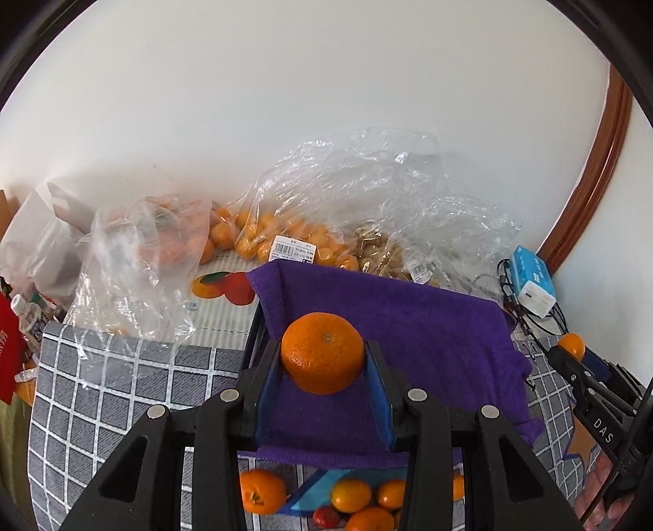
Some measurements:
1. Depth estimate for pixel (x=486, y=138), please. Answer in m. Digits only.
0.298
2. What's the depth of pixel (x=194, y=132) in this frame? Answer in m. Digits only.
0.280
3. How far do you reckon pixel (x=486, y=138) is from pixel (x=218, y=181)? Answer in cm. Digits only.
44.2
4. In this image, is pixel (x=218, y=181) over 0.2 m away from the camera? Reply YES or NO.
YES
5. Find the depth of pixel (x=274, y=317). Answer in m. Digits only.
0.248
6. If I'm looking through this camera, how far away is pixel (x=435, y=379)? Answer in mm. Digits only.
252
